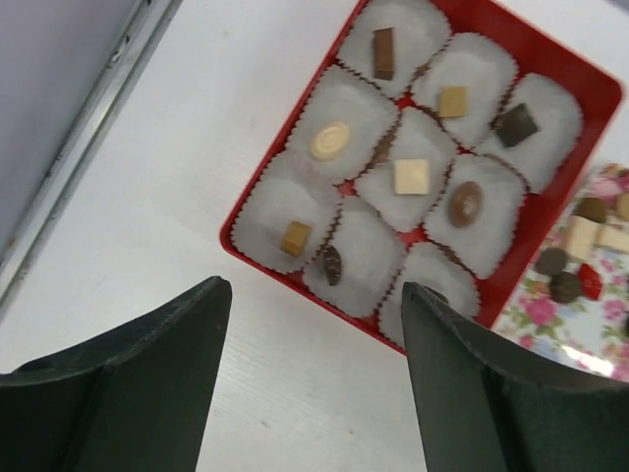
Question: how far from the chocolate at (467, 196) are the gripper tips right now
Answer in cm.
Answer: 22.6 centimeters

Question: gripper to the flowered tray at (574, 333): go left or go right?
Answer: right

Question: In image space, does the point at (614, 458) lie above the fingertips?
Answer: no

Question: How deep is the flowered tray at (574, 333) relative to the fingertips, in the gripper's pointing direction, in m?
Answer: 0.088 meters

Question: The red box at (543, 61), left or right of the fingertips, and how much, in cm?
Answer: right: 17.0 centimeters

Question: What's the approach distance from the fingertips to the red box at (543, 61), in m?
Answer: 0.237 meters

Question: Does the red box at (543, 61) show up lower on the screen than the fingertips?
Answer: no

